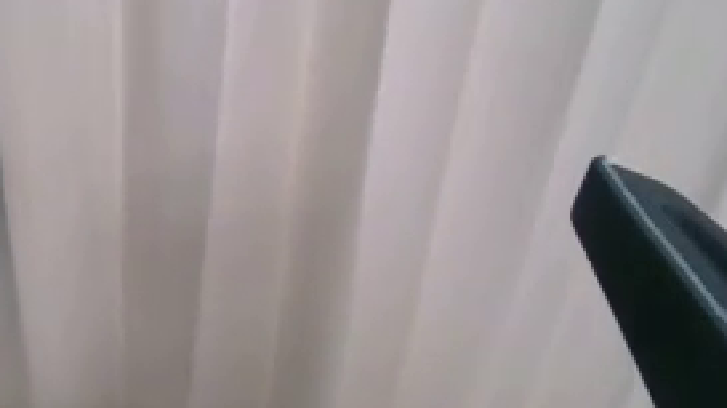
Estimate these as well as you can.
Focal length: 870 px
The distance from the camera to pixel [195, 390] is 111.0 cm.
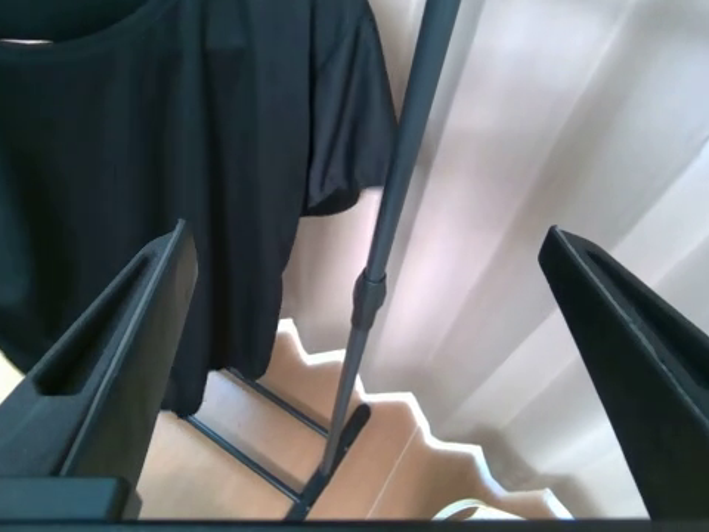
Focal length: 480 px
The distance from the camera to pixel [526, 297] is 77.0 cm.
